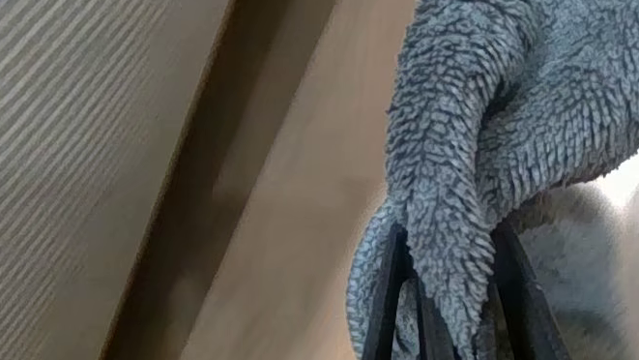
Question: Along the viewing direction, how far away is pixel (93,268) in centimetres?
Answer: 24.3 centimeters

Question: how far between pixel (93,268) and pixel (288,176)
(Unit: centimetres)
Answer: 8.4 centimeters

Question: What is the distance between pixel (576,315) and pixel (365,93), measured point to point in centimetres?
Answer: 12.0 centimeters

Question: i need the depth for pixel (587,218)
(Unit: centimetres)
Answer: 20.7 centimeters

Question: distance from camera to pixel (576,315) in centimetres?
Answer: 20.3 centimeters

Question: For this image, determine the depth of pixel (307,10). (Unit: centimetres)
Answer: 27.9 centimeters

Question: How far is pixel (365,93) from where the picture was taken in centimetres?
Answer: 25.9 centimeters

